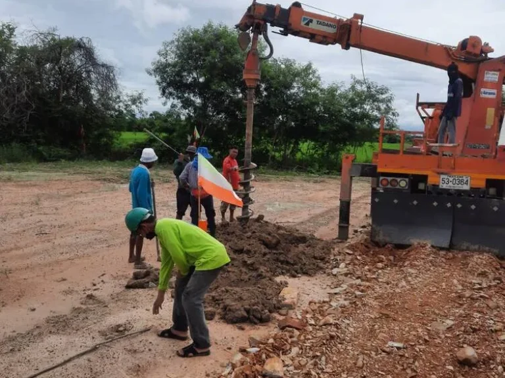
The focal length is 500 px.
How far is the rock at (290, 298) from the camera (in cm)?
570.7
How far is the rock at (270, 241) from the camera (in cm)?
766.8
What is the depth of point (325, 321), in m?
5.059
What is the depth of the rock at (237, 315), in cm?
508.2
